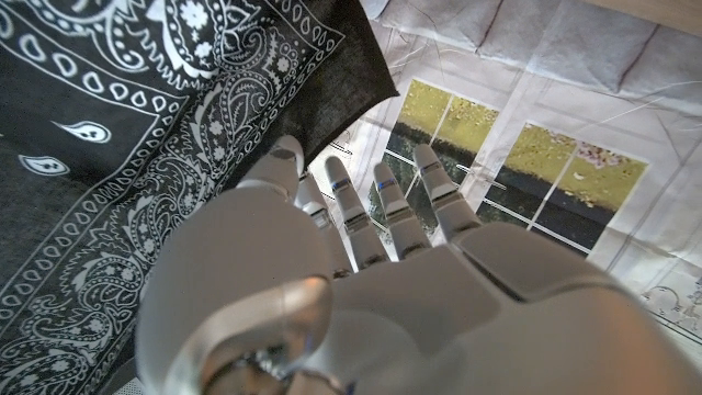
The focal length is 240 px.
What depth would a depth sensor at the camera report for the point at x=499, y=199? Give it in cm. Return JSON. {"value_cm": 39.6}
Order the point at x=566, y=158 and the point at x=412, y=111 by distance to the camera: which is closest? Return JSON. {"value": "point at x=566, y=158"}
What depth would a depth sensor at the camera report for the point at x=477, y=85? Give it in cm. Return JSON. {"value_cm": 39.8}
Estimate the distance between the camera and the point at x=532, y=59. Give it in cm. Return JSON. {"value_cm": 36.2}
